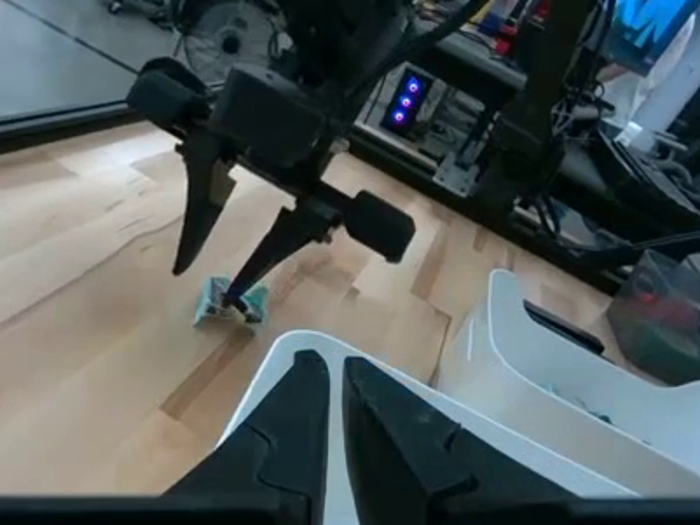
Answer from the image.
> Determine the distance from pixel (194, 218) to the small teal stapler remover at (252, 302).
71 mm
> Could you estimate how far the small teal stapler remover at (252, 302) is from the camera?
366 mm
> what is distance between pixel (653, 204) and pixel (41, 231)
951 mm
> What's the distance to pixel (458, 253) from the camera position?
615 mm
